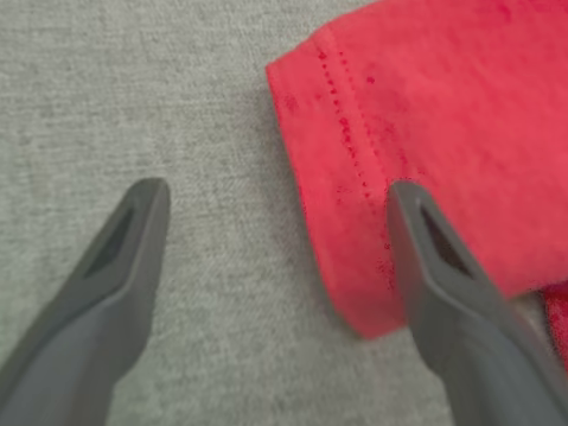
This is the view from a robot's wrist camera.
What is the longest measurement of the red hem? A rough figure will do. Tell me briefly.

I'd put the red hem at 65 mm.

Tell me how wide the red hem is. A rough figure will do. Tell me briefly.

About 17 mm across.

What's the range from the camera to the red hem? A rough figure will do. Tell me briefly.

Roughly 114 mm.

